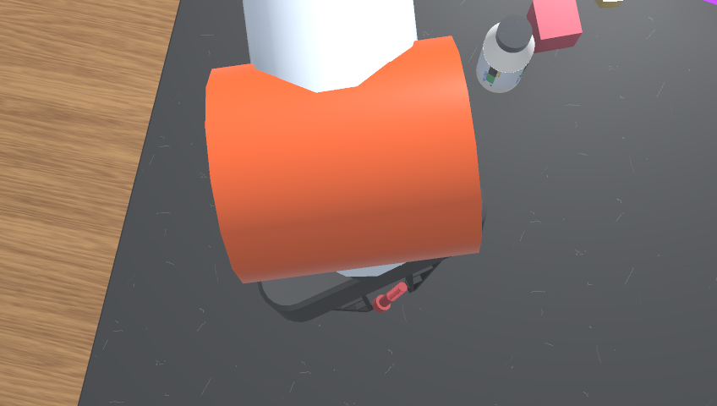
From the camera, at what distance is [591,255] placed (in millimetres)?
793

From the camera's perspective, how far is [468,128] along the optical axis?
0.915 feet

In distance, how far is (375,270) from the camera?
0.366m

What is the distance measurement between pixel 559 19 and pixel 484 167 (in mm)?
158

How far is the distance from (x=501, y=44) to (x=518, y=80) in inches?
3.81

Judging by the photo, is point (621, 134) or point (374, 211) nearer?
point (374, 211)

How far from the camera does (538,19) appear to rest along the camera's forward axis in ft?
2.583

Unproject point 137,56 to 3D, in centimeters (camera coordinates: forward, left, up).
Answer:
(177.2, 47.5, 31.5)

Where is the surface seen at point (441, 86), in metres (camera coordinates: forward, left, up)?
(0.283, -0.029, 0.040)

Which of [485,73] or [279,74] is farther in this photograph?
[485,73]

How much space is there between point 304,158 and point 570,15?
576 mm

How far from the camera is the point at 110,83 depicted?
1766mm

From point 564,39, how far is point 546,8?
0.112 feet

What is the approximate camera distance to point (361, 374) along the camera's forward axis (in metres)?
0.787

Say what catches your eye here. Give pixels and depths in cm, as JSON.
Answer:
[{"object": "bottle", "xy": [506, 54], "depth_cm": 72.7}]

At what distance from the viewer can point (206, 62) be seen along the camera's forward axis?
0.839 m

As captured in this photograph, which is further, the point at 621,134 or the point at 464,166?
the point at 621,134

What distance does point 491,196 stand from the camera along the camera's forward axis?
0.805 meters
